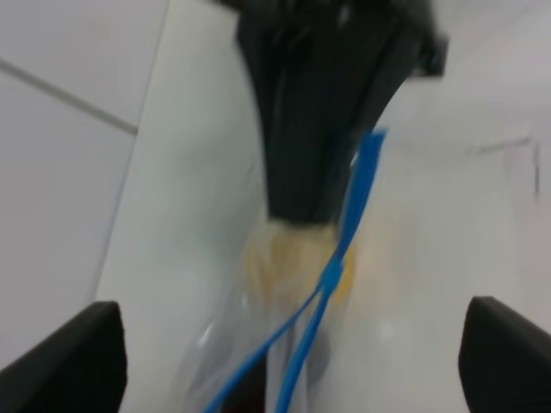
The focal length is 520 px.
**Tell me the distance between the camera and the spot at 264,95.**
21 cm

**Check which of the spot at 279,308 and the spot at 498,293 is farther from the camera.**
the spot at 279,308

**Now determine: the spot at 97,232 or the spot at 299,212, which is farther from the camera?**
the spot at 97,232

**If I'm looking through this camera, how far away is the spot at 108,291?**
56 cm

